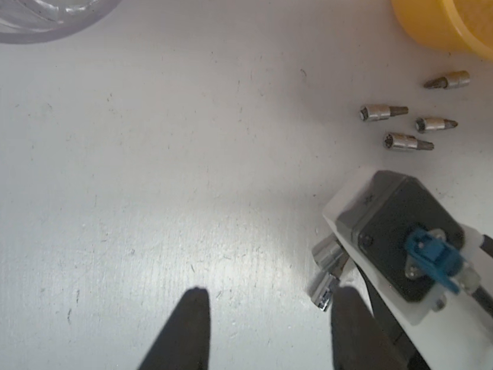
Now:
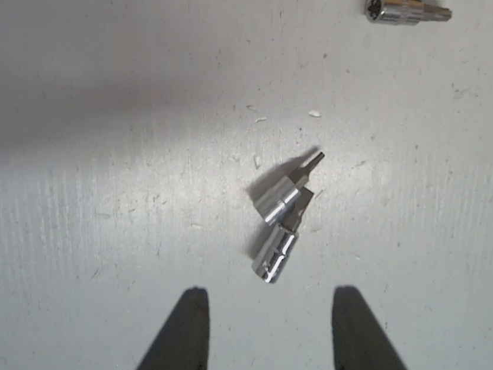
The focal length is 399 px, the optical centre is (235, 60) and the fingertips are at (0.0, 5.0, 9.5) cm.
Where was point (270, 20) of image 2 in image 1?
[329, 146]
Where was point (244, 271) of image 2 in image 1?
[306, 304]
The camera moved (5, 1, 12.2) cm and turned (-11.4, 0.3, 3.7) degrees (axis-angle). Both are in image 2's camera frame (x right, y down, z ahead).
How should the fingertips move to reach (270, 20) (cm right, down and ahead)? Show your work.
Same point in image 1: (329, 146)
Lens distortion: small
Without the rotation = (329, 146) rotated by (11.4, -0.3, -3.7) degrees = (328, 59)
Shift in x = 328 - 270 = 58 px
Pixels from centre = 328 - 235 = 93 px
Depth = (focal length × move right - pixels from centre × move ahead) / shift = (399 × 5 - 93 × 12.2) / 58 = (1995 - 1134.6) / 58 = 860.4 / 58 = 14.8 cm
Right of the camera = (x - centre x) × depth / focal length = (270 - 235) × 14.8 / 399 = 1.3 cm
Down from the camera = (y - centre y) × depth / focal length = (20 - 60) × 14.8 / 399 = -1.5 cm
Offset = (right, down, depth) - fingertips = (1.3, -1.5, 14.8) - (0.0, 5.0, 9.5) = (1.3, -6.5, 5.3) cm
Between the fingers? no
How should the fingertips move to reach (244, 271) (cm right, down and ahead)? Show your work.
Same point in image 1: (306, 304)
Lens distortion: small, but non-square pixels can throw off triangulation
Depth by eye ≈ 16.9 cm
Right of the camera ≈ 0.3 cm
Down from the camera ≈ 8.4 cm
Offset = (right, down, depth) - fingertips = (0.3, 8.4, 16.9) - (0.0, 5.0, 9.5) = (0.3, 3.4, 7.4) cm
Between the fingers? no
